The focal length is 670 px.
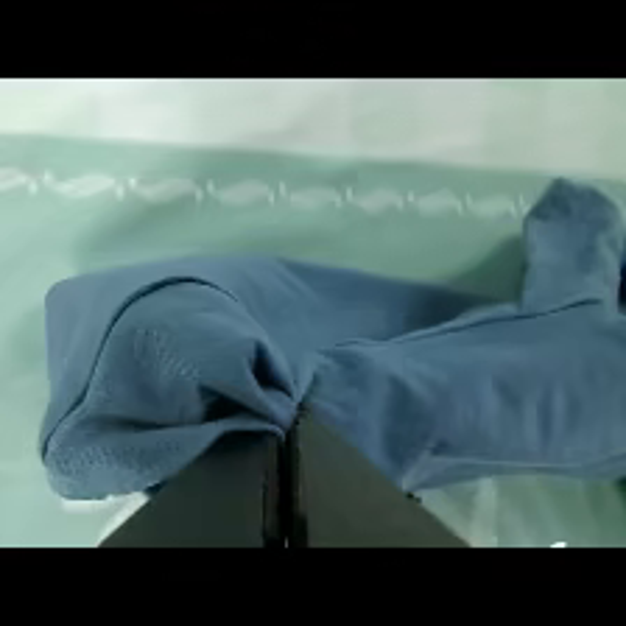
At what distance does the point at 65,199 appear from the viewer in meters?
0.281

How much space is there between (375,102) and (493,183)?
8.0 cm

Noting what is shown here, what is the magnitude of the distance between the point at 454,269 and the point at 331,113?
4.09 inches

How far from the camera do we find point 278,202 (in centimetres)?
31.6

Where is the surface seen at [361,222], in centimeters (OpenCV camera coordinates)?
(3.5, -5.0, 33.3)

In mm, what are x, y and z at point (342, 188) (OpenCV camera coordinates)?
(25, -66, 327)

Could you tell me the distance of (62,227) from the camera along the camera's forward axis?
0.924 feet

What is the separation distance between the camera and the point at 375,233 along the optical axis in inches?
13.22

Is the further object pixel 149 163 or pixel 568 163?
pixel 568 163

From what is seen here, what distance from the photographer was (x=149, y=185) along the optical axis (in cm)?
29.4

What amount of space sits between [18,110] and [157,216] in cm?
6.9

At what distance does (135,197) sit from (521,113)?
212 mm

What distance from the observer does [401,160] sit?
33.7 centimetres

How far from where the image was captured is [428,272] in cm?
34.9

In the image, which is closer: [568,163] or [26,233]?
[26,233]

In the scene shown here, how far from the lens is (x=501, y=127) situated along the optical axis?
35.8cm

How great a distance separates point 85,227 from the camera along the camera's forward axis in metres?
0.285

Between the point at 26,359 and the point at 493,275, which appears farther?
the point at 493,275

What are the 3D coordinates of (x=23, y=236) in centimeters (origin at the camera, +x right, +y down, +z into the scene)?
(-11.0, -3.6, 27.6)

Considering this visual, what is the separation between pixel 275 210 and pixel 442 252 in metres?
0.095

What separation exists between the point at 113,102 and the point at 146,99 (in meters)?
0.014
